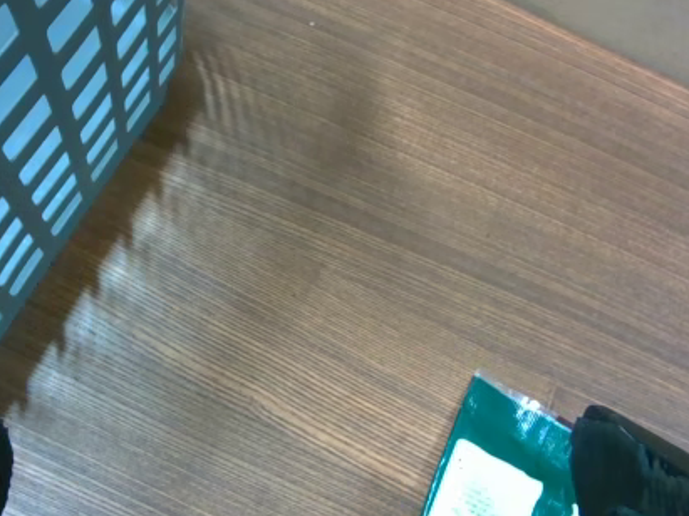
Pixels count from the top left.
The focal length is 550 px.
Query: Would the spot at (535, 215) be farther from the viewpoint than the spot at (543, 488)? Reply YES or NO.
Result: YES.
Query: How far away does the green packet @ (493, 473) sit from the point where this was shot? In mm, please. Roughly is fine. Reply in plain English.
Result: About 319 mm from the camera.
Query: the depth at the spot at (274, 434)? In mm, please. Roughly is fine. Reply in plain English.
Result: 310 mm, roughly.
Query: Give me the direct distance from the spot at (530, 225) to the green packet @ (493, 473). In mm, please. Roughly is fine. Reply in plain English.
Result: Best guess: 168 mm.
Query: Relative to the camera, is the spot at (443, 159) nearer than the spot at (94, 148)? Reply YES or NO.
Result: NO.
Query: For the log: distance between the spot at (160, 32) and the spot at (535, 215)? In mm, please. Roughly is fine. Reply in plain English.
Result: Best guess: 273 mm.
